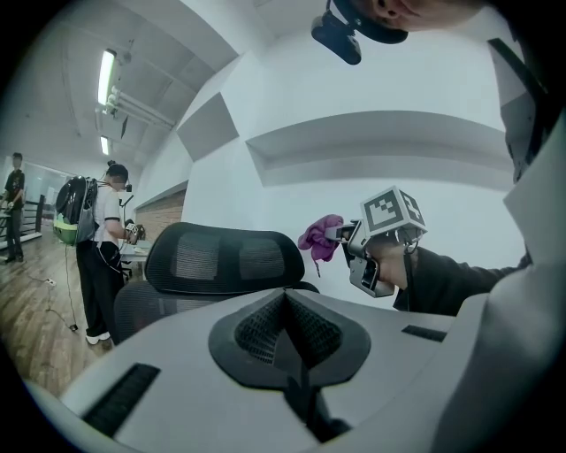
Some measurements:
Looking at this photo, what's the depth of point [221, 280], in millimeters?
Somewhere near 301 millimeters.
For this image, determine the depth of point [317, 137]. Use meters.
Close to 0.448 meters.
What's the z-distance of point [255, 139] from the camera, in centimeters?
49.2 centimeters or so.
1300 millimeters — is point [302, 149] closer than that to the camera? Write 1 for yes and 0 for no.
1
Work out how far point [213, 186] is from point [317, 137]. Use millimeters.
464 millimeters
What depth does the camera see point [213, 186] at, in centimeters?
Roughly 52.2 centimeters.
